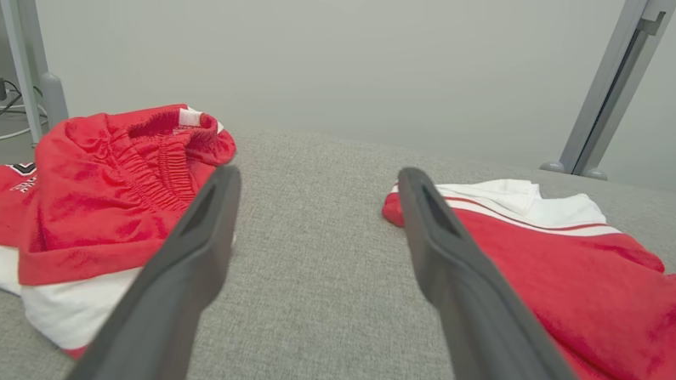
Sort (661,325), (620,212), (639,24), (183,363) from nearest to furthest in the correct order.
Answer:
1. (183,363)
2. (661,325)
3. (620,212)
4. (639,24)

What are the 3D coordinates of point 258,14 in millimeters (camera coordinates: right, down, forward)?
(-129, -285, 655)

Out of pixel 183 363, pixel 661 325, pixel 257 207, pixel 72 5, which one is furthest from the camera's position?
pixel 72 5

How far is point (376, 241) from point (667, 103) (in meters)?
0.614

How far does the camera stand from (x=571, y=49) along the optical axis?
1.998 feet

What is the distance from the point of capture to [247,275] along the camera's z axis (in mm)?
253

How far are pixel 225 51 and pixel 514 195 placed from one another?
553mm

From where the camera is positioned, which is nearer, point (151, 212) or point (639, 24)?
point (151, 212)

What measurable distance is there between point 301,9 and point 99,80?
1.407ft

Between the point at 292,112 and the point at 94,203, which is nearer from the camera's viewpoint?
the point at 94,203

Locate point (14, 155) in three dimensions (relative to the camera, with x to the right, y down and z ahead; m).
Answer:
(-0.772, -0.079, 0.962)

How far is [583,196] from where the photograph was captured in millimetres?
325

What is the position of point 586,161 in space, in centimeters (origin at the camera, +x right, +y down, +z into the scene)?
(42.3, -4.8, 70.9)

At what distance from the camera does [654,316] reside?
215mm

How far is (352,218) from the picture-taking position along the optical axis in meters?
0.309

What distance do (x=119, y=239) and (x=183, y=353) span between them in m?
0.169

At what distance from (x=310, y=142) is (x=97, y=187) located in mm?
217

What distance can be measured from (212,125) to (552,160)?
0.591 meters

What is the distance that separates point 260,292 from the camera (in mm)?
243

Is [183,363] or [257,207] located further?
[257,207]

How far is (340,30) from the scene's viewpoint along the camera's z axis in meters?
0.648

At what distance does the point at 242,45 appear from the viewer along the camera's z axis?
0.686m

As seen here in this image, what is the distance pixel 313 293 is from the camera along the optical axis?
9.64 inches
